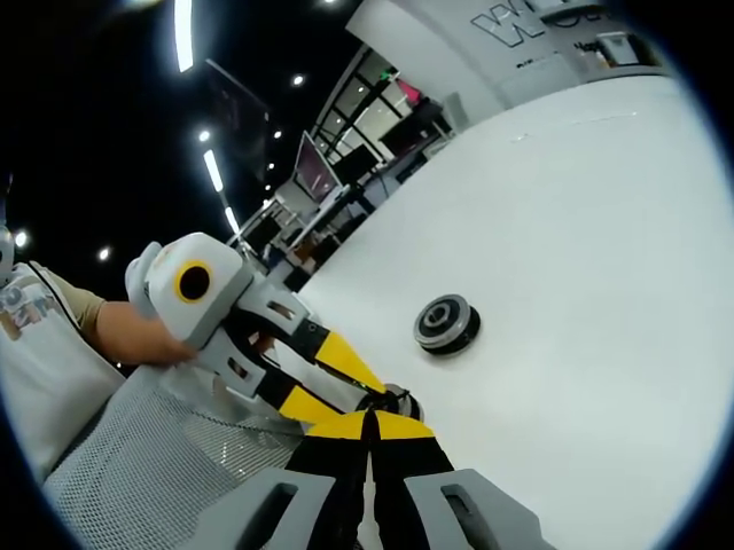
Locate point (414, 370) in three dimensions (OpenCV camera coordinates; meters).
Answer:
(0.031, 0.056, 0.159)

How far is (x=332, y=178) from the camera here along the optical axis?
691mm

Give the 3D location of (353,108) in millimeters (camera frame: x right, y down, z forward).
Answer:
(-258, -2869, 3032)

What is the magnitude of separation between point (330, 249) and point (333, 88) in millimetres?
2577

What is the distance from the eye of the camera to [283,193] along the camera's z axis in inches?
168.78

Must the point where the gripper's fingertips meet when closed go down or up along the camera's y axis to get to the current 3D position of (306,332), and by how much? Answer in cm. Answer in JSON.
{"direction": "up", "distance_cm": 3.5}

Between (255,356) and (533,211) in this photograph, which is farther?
(533,211)

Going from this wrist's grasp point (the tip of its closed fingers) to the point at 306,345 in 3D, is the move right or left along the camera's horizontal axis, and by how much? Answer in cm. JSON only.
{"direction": "left", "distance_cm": 4.3}

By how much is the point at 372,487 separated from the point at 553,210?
9.89 inches

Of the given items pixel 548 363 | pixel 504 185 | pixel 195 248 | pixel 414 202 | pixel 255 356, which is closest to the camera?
pixel 548 363

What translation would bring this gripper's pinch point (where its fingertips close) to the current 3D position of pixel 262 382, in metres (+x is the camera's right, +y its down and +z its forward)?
(-0.071, -0.005, 0.006)

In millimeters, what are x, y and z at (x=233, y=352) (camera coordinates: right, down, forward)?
(-93, 42, 143)

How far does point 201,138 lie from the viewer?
173.6 centimetres

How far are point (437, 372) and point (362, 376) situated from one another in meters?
0.05

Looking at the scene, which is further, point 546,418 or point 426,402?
point 426,402

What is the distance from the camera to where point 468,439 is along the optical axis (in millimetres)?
97

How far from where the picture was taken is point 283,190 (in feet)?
14.07

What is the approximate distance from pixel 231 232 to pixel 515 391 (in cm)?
519.2

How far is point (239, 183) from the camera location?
339.9 cm

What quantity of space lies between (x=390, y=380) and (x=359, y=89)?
12.932 ft

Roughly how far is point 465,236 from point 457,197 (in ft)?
0.44

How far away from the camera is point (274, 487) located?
4.3 centimetres

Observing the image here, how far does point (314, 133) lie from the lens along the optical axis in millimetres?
3620

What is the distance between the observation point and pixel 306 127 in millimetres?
3400

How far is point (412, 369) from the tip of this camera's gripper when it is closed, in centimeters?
4.5

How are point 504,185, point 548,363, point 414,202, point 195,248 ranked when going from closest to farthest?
point 548,363 < point 195,248 < point 504,185 < point 414,202
